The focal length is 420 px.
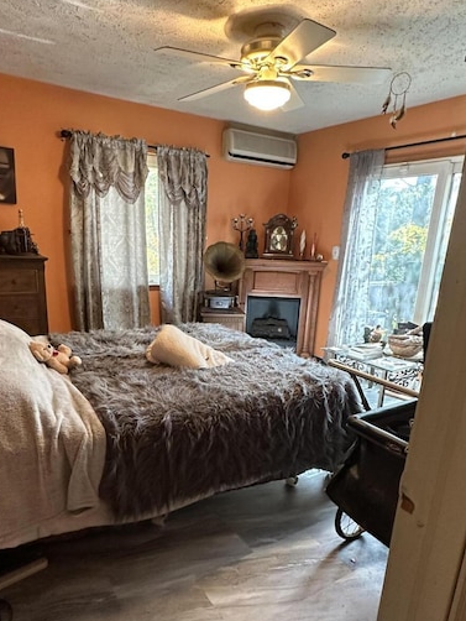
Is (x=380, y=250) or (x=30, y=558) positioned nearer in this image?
(x=30, y=558)

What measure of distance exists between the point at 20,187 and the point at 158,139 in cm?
136

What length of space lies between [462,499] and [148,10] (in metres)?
2.60

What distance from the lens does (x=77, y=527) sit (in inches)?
62.4

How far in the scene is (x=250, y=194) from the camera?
4.89 metres

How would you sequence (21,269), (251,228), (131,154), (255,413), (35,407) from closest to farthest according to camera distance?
1. (35,407)
2. (255,413)
3. (21,269)
4. (131,154)
5. (251,228)

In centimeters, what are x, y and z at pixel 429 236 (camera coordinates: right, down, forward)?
(165, -59, 372)

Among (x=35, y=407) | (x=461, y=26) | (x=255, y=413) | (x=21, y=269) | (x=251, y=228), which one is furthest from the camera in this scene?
(x=251, y=228)

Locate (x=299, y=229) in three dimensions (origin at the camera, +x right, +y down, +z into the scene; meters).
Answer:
(0.74, -0.87, 4.90)

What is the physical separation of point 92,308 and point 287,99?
7.85ft

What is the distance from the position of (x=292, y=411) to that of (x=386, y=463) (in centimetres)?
62

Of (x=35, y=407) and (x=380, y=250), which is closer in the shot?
(x=35, y=407)

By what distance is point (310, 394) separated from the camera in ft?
7.03

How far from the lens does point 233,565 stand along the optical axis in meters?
1.77

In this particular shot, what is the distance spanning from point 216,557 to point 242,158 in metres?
3.85

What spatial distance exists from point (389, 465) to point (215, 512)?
1.05 m

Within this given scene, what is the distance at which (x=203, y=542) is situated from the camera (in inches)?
74.8

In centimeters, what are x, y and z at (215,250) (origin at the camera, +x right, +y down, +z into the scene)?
(-18, -57, 435)

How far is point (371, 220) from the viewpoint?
4.12 metres

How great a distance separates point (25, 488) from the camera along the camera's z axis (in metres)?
1.45

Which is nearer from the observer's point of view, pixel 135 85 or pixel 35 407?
pixel 35 407

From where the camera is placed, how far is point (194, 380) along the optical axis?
2167 mm

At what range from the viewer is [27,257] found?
323 cm
